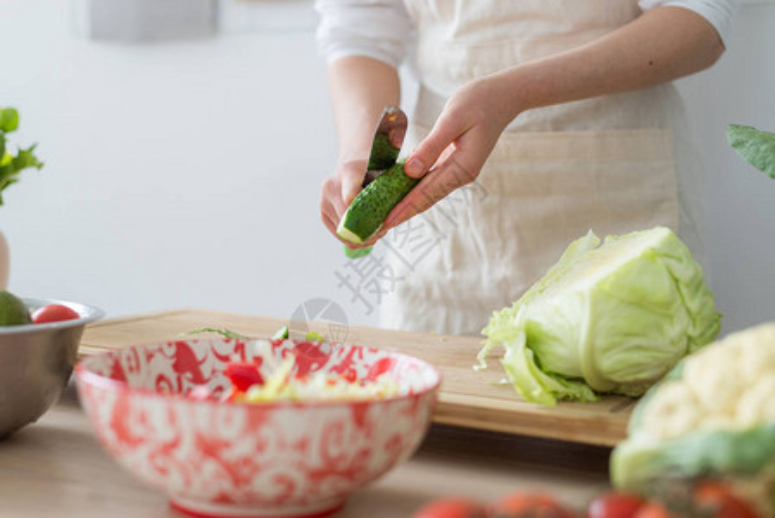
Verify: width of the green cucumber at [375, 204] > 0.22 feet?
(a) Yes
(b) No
b
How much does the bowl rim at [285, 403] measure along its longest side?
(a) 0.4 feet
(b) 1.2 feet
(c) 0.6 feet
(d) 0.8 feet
d
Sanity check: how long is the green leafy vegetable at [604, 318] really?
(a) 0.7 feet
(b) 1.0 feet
a
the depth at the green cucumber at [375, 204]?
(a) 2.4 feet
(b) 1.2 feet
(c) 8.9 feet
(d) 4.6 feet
d
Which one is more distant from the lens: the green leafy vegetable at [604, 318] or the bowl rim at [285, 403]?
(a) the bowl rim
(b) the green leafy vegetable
b
